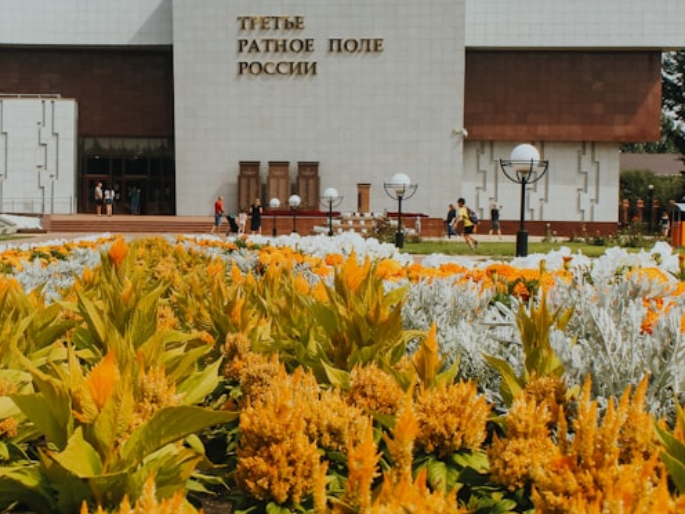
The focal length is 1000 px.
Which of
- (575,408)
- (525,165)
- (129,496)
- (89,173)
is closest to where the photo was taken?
(129,496)

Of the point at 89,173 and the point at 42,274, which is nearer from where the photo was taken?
the point at 42,274

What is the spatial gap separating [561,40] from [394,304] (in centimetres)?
3935

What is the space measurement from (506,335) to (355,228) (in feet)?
98.2

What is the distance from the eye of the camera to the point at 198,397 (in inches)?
94.2

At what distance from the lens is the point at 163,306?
186 inches

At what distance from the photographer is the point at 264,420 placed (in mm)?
2158

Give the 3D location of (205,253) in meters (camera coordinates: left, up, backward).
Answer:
(1.28, 0.03, -9.25)

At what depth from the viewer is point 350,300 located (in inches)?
134

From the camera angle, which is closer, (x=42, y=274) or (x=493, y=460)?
(x=493, y=460)

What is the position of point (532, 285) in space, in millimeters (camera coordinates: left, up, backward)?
(-939, -142, -5209)

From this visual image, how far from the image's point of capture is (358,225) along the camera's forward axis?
34.5 m

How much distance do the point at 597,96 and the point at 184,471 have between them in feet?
137

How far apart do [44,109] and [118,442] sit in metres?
37.3

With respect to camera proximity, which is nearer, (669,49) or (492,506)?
(492,506)

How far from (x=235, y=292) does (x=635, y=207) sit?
51.2m

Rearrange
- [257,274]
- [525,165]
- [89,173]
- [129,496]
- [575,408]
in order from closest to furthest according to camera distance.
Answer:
[129,496]
[575,408]
[257,274]
[525,165]
[89,173]

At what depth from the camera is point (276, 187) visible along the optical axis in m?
39.4

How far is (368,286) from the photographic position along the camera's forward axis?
352 centimetres

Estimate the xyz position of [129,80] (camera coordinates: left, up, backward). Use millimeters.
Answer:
(8816, 7308, -40857)

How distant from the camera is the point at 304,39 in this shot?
39517 mm

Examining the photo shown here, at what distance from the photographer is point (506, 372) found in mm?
2917

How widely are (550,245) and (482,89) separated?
12415 mm
